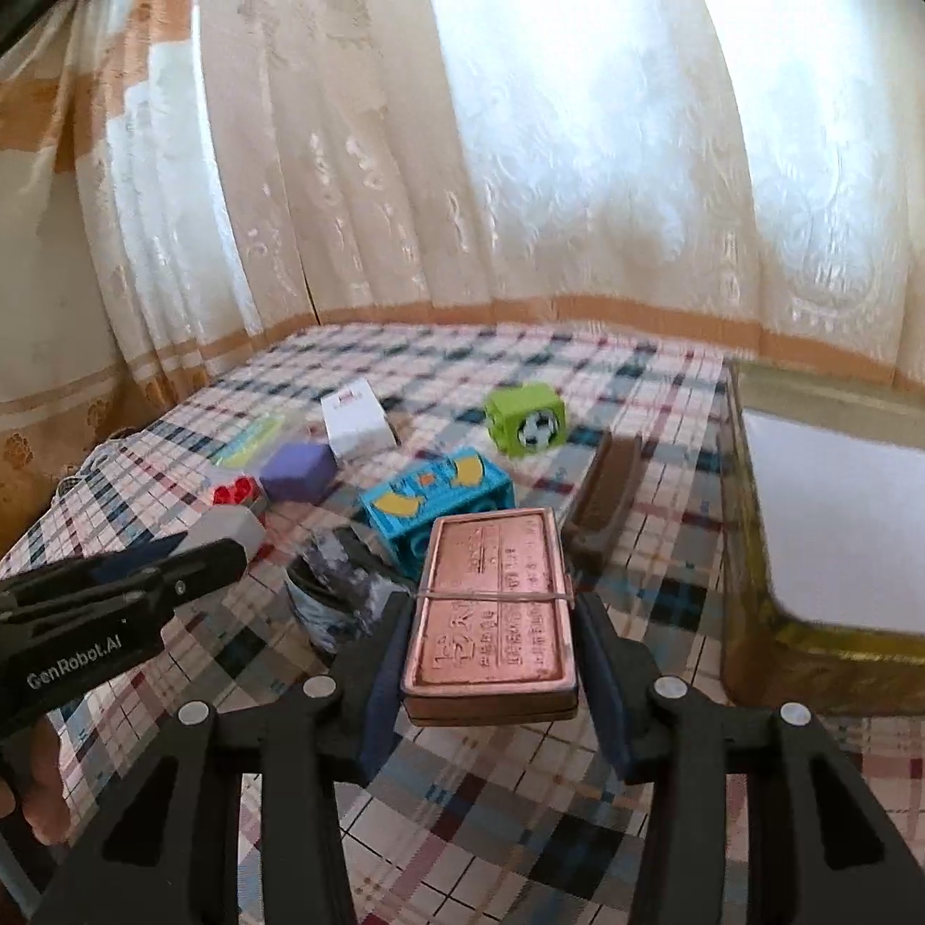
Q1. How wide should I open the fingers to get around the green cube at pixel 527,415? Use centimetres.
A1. 4.7 cm

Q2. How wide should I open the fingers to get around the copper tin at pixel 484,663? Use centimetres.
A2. 4.0 cm

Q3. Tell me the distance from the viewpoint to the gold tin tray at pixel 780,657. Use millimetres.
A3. 104 mm

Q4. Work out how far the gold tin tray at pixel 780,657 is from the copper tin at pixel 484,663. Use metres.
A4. 0.090 m

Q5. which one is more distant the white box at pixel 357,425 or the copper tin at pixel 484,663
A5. The white box

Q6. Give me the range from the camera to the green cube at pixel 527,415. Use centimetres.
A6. 25.2 cm

